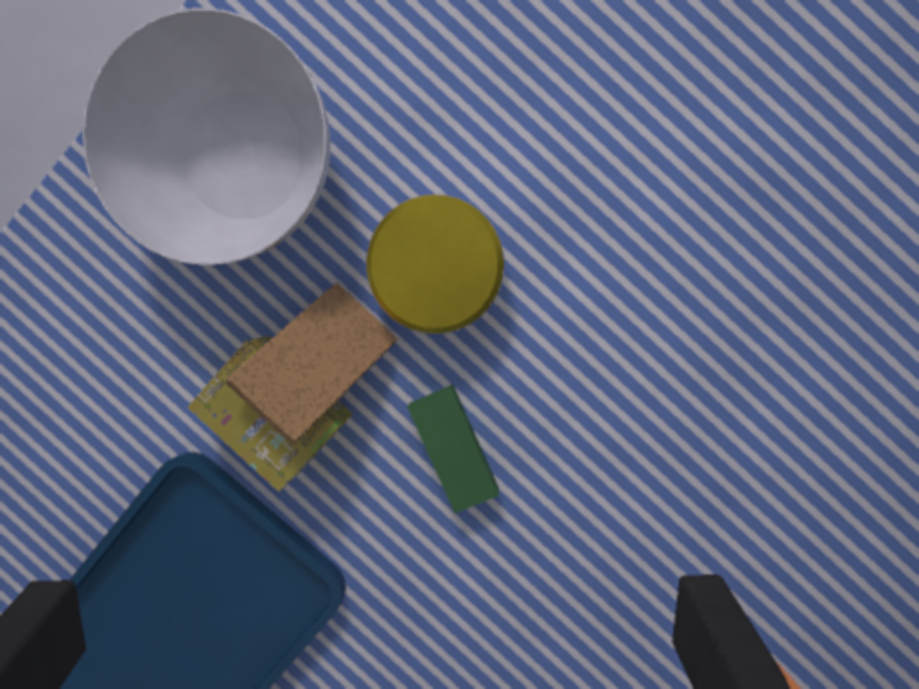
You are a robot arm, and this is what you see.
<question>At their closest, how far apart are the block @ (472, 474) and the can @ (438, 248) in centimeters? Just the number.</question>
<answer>3.6</answer>
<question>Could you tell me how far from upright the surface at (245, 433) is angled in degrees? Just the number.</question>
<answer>90</answer>
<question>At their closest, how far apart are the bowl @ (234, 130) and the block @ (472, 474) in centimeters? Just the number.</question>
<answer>12.9</answer>
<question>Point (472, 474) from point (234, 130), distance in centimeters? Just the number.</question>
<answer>27.2</answer>
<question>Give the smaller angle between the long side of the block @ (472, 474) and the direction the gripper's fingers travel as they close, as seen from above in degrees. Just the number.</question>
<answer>66</answer>
